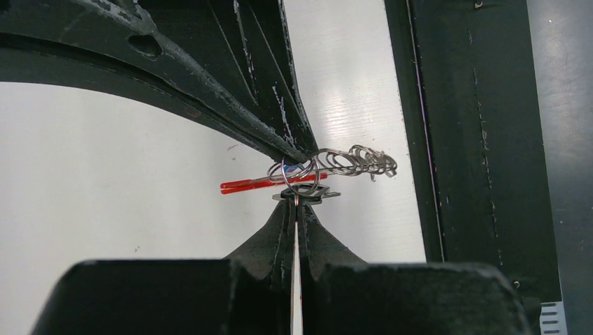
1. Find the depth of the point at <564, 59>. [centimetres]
Its depth is about 35.9 centimetres.
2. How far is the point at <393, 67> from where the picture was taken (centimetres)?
It's 38.8 centimetres away.
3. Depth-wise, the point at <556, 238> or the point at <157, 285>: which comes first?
Looks like the point at <157, 285>.
